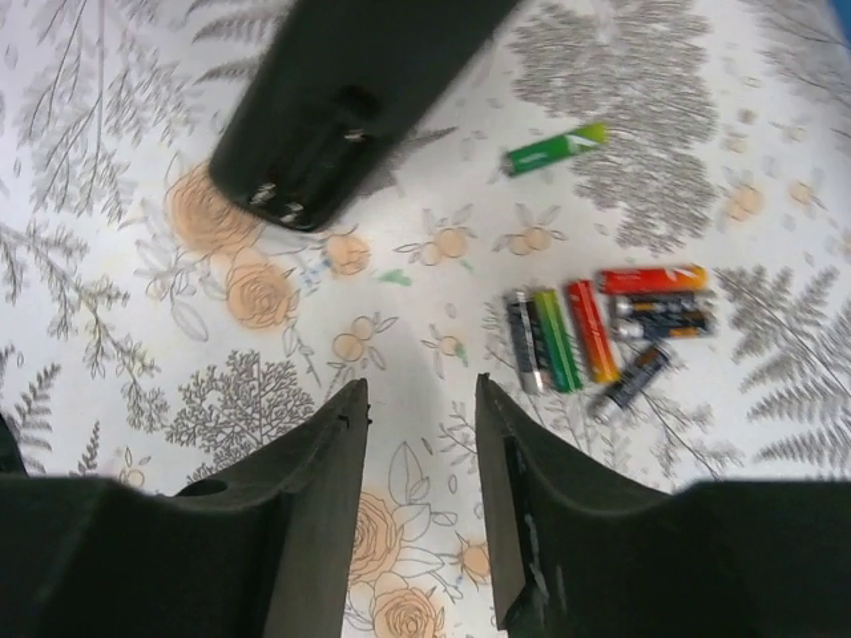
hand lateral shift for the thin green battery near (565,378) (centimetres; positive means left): -5.8
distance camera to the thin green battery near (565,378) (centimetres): 21.1
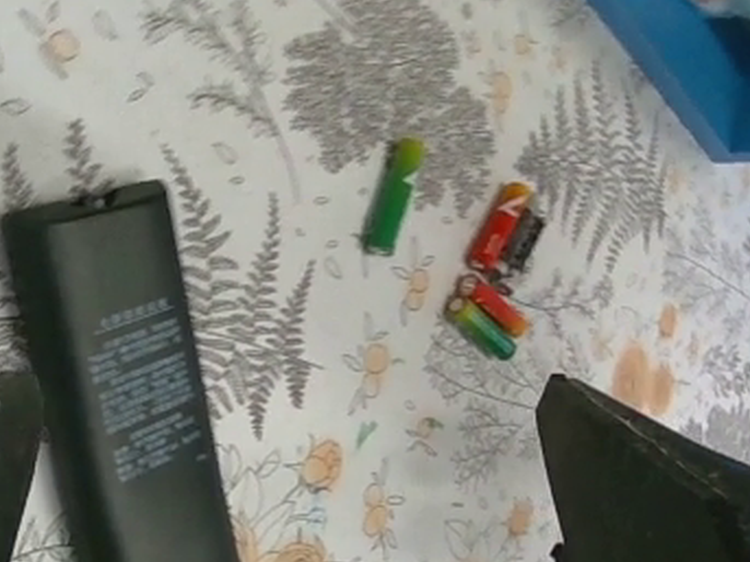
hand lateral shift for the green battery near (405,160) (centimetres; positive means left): -3.9
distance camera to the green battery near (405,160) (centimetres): 30.5
